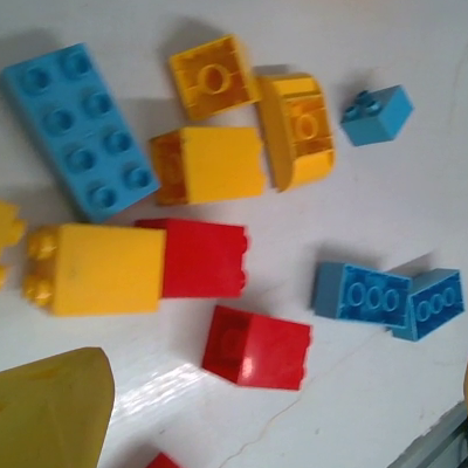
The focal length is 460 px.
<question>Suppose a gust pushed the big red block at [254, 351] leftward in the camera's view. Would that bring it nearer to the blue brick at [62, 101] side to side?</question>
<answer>Yes</answer>
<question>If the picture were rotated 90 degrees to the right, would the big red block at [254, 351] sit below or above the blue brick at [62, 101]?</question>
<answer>Below</answer>
